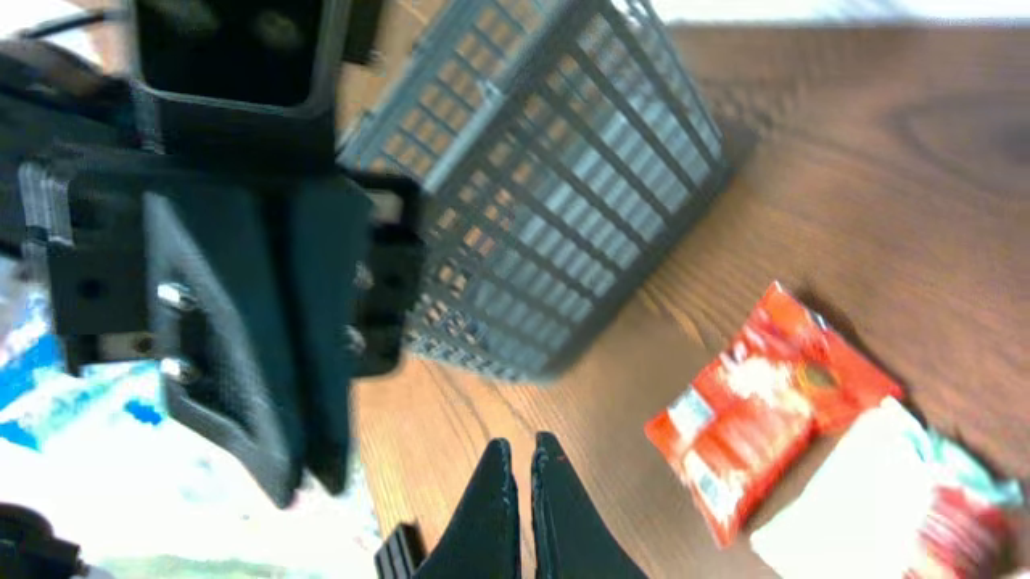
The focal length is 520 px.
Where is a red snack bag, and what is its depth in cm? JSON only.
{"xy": [784, 388], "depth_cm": 37.0}
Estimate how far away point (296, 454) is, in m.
0.090
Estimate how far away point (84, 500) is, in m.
0.872
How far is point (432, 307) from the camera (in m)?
0.448
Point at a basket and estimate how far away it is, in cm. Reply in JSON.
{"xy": [544, 123], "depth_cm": 40.0}
